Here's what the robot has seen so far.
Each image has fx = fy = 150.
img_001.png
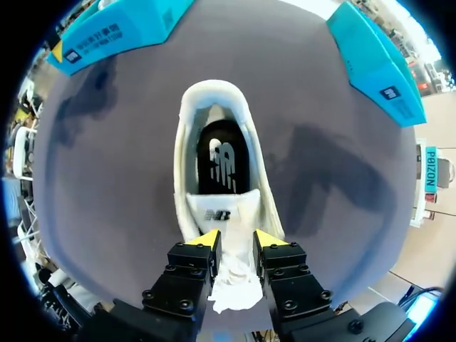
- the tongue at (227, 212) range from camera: 10.8 cm.
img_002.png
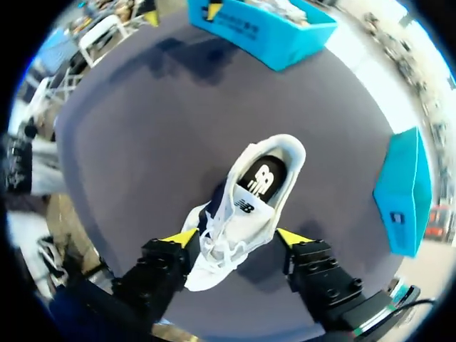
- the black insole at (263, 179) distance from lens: 18.1 cm.
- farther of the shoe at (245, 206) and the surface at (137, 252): The surface at (137, 252).
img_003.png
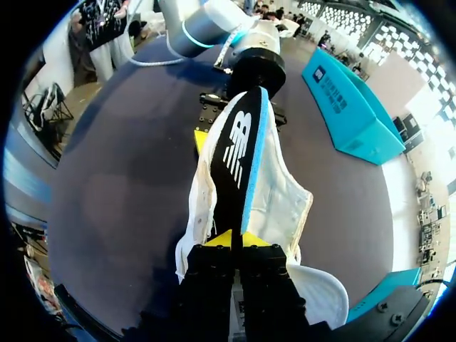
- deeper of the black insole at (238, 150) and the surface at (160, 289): The surface at (160, 289).
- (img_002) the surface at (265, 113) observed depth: 27.8 cm.
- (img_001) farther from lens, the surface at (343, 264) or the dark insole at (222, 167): The surface at (343, 264).
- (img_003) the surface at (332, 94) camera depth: 31.0 cm.
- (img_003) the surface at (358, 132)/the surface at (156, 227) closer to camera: The surface at (156, 227).
